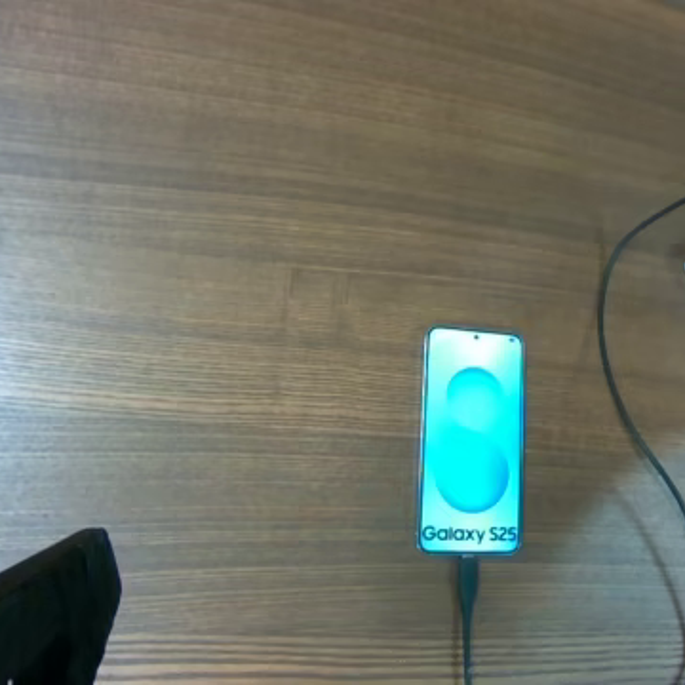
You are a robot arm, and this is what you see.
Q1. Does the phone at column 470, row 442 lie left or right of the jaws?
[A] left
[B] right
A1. B

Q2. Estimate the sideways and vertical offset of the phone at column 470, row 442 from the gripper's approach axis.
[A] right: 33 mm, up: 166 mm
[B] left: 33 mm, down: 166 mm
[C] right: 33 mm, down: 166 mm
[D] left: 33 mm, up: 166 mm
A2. C

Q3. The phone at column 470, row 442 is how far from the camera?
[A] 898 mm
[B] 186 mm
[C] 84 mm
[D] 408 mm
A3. D

